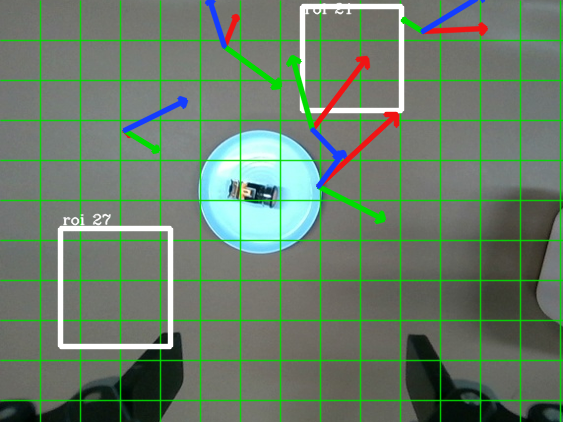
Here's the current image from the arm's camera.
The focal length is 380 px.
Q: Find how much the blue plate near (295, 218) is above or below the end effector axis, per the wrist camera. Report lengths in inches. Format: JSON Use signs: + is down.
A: {"down_in": -0.6}
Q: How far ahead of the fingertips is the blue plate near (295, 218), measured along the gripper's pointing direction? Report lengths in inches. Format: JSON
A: {"estimate_in": 17.0}
